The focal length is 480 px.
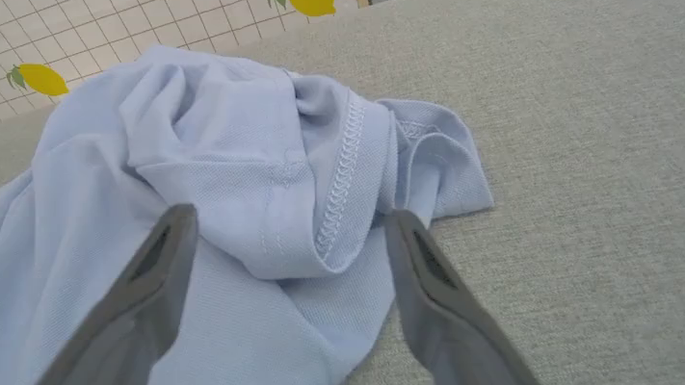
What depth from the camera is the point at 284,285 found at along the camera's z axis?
0.186m

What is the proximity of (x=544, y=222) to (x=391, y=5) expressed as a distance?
26.1cm

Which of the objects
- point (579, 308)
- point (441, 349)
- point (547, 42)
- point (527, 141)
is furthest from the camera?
point (547, 42)

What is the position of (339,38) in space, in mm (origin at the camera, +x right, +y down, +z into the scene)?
(-2, -119, 365)

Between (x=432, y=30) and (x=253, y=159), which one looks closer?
(x=253, y=159)

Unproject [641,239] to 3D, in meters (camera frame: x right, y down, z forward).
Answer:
(0.107, 0.017, 0.188)

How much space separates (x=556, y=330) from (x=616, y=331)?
1.7 centimetres

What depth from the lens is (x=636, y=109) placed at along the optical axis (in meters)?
0.237

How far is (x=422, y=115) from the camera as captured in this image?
219 mm

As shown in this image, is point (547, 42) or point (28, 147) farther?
point (28, 147)

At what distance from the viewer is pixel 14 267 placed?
8.09 inches

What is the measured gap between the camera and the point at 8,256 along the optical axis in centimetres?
20.6

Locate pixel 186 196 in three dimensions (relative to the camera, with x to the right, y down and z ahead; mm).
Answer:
(-61, 2, 181)

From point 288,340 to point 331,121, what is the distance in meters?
0.086

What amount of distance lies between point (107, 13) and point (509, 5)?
31.36 inches

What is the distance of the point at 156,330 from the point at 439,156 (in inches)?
6.21

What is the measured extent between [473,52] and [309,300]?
0.197 m

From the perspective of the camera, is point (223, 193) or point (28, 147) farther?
point (28, 147)

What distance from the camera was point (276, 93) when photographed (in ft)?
0.683

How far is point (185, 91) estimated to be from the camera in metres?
0.235

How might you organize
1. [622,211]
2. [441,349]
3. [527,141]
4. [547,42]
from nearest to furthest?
[441,349]
[622,211]
[527,141]
[547,42]

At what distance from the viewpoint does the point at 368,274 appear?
19.0 cm

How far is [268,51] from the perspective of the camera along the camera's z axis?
386mm
